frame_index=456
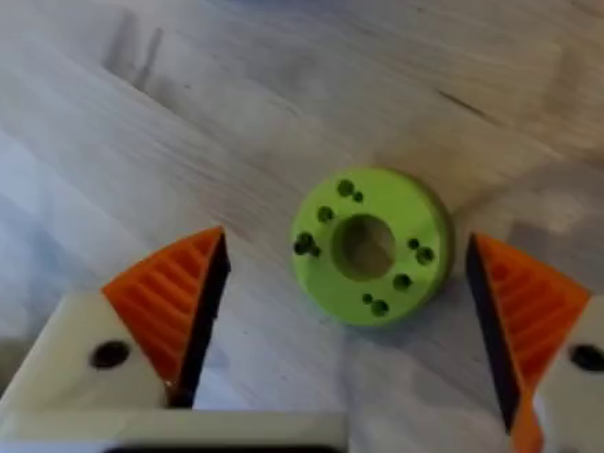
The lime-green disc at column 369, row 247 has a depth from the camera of twenty-nine centimetres.
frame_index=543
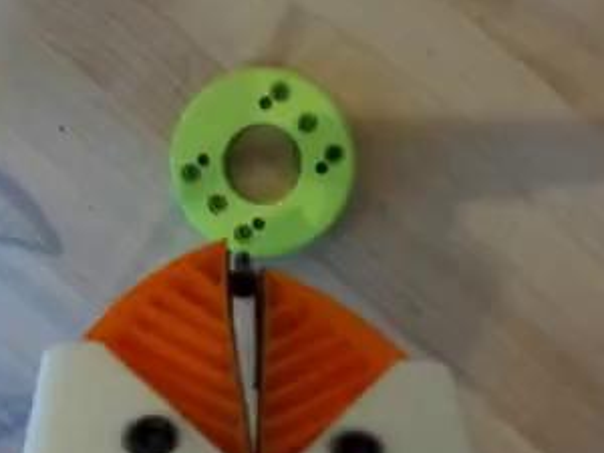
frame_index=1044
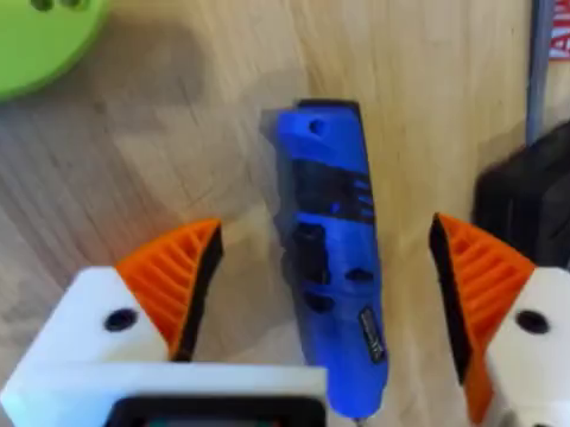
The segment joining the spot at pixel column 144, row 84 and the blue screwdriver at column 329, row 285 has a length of twelve centimetres.
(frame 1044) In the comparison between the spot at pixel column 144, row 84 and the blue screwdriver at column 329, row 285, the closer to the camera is the spot at pixel column 144, row 84.
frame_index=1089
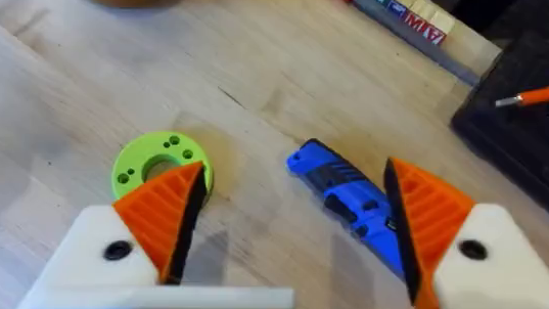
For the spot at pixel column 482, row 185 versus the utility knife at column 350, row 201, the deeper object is the spot at pixel column 482, row 185.
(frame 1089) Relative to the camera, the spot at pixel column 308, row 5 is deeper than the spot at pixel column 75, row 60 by nine centimetres.
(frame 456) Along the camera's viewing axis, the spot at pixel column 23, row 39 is forty-two centimetres out.
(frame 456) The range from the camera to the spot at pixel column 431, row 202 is twenty-six centimetres.
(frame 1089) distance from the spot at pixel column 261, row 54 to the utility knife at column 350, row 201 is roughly twenty centimetres
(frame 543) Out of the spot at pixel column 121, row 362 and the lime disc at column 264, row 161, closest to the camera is the spot at pixel column 121, row 362.
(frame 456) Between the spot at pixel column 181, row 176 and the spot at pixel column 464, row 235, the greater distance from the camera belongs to the spot at pixel column 181, row 176.
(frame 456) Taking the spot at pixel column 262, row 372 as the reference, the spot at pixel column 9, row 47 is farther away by ten centimetres.
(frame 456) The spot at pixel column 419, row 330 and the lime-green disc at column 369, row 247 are five centimetres apart.
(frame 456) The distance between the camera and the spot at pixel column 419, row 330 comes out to twenty-eight centimetres.
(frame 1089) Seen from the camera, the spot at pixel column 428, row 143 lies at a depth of forty-four centimetres.
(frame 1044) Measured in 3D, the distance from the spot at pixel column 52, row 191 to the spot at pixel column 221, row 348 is twelve centimetres.
